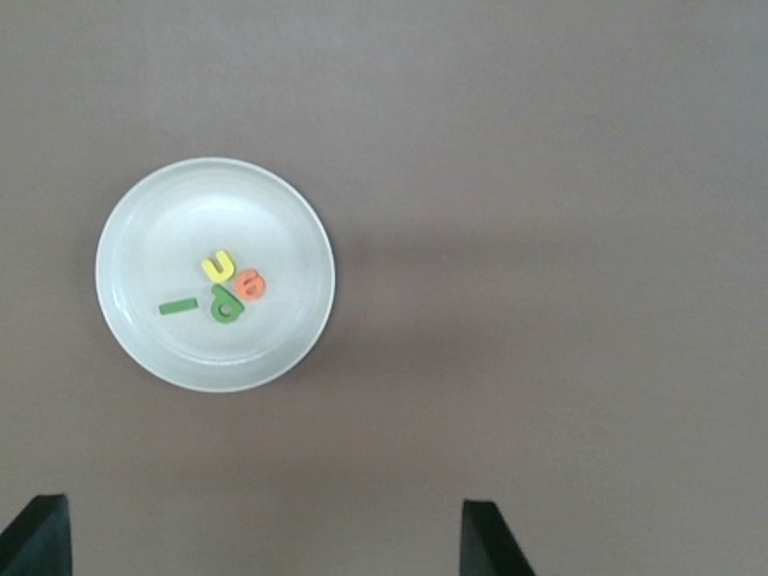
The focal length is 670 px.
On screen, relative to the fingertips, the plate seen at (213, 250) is higher.
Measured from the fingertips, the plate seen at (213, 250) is 0.418 m away.
